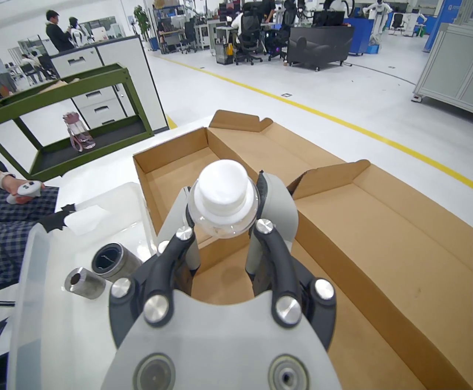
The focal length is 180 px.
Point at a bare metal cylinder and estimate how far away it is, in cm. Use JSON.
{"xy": [81, 282], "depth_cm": 26.4}
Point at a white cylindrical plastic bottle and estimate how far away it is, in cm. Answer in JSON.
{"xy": [224, 198], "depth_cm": 8.7}
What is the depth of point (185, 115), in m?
2.165
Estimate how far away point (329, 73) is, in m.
2.849
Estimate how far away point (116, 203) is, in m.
0.340
